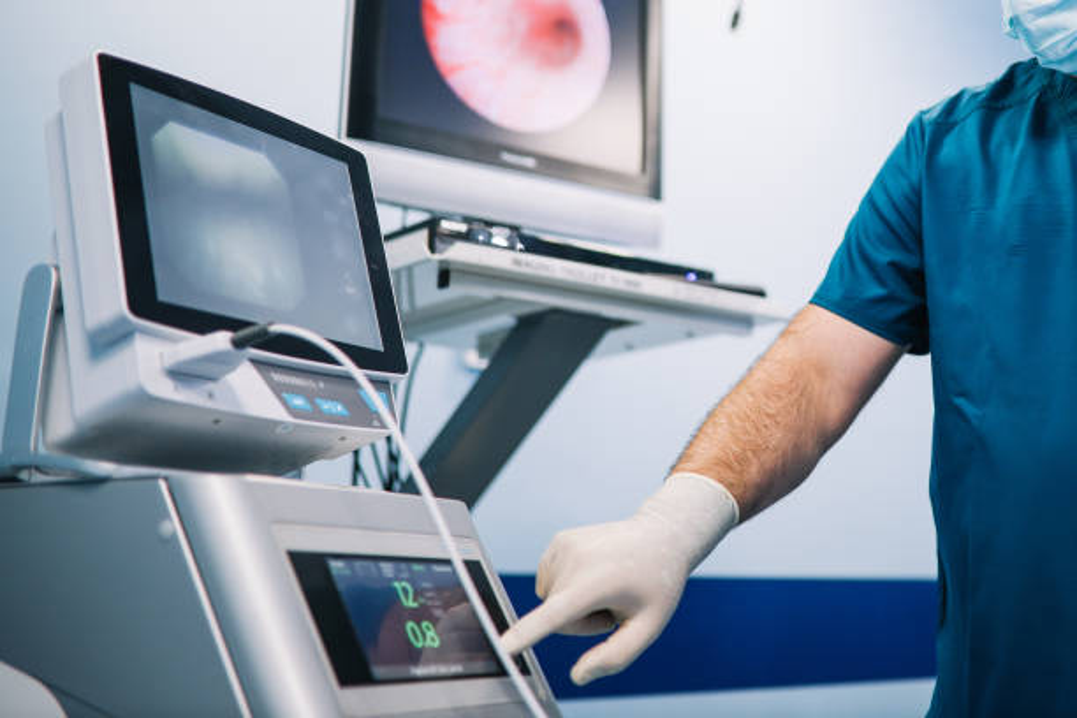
For the monitor support arm near (509, 400) versus the cable connector near (205, 356), closer to the camera is the cable connector.
The image puts the white latex glove near (625, 574) at a depth of 112.7 cm.
To grasp the cable connector near (205, 356), the gripper must open about 2.7 cm.
To fit around the monitor support arm near (509, 400), the fingers should spread 8.3 cm.
The vector from the cable connector near (205, 356) to the white latex glove near (625, 574) has a length of 33.8 cm.
The touchscreen monitor near (243, 220) sits 114.4 cm from the camera.
